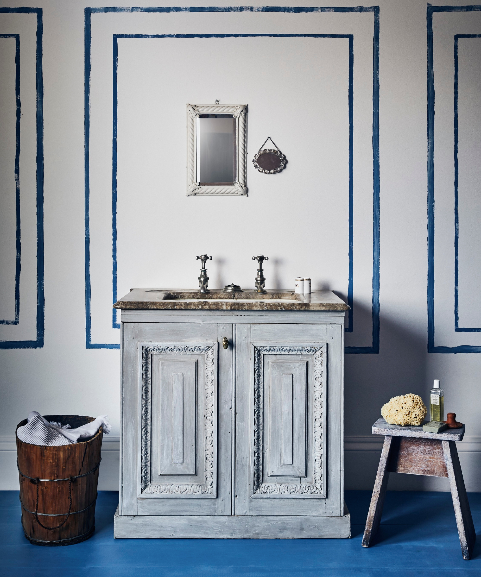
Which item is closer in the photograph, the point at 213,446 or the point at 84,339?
the point at 213,446

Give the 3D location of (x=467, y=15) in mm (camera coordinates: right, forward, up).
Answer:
(1123, 2578, 1349)

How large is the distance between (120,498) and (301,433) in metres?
0.79

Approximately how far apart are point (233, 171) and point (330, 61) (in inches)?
28.5

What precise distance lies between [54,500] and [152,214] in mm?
1367

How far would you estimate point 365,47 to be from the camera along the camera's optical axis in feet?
8.46

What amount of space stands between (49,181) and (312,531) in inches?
80.1

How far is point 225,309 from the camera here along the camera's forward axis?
209cm

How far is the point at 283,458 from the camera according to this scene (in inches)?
83.4

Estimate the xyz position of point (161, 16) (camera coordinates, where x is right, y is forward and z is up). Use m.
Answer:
(-0.39, 2.58, 1.34)

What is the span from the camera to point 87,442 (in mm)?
2100

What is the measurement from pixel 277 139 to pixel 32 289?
145cm

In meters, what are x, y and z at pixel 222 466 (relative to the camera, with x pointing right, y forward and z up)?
(-0.07, 2.12, -0.72)

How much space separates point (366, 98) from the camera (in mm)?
2596

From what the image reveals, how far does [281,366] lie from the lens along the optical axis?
212 centimetres

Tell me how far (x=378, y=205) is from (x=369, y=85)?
1.96 ft

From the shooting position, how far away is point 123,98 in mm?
2588

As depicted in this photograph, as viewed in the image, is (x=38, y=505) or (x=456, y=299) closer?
(x=38, y=505)

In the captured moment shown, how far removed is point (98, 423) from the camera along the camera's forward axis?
2248mm

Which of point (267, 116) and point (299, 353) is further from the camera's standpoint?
point (267, 116)

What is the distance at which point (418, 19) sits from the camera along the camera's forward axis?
8.47 feet
